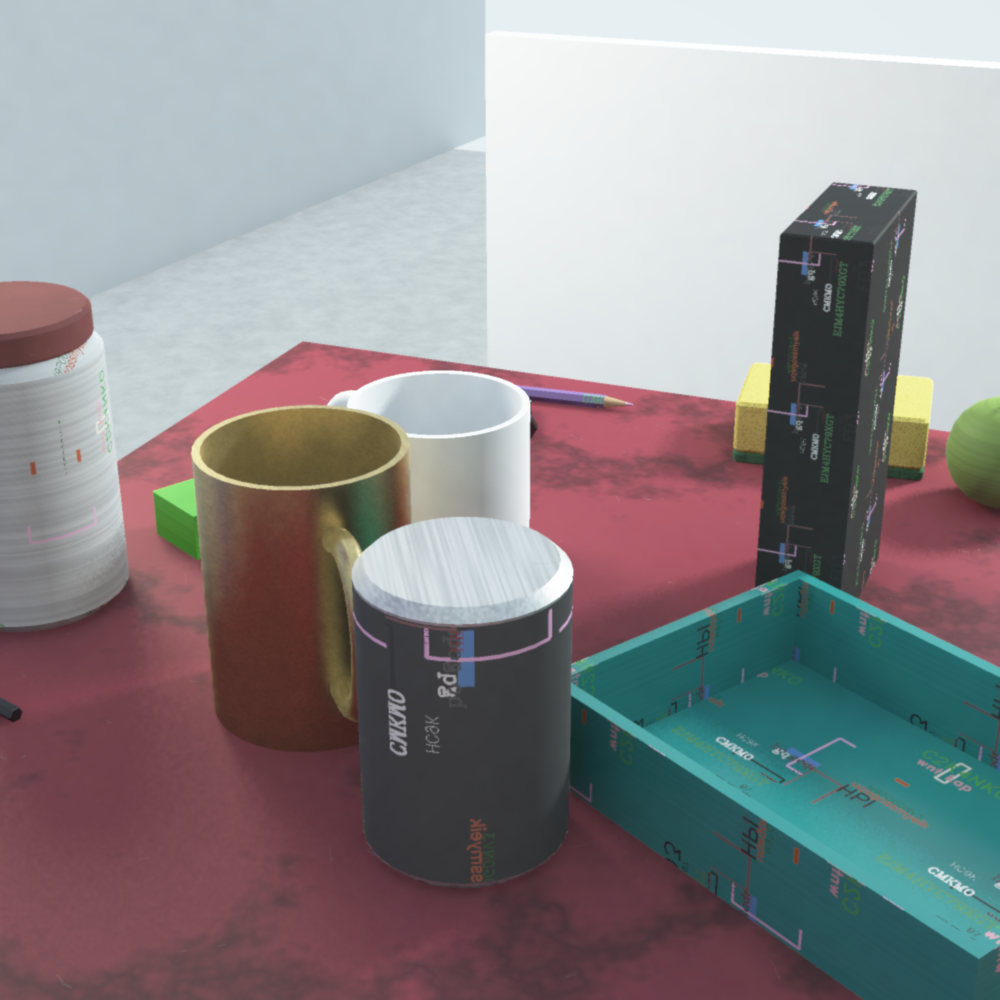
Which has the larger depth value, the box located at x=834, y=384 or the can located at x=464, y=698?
box

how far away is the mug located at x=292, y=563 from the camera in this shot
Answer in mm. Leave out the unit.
602

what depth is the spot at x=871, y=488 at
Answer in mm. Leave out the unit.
730

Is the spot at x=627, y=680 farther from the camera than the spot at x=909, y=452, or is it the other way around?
spot at x=909, y=452

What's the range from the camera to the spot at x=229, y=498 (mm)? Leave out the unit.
598

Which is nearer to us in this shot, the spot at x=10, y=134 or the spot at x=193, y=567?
spot at x=193, y=567

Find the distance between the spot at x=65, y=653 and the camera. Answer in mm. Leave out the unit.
706

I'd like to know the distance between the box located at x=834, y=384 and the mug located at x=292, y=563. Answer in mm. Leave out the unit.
232

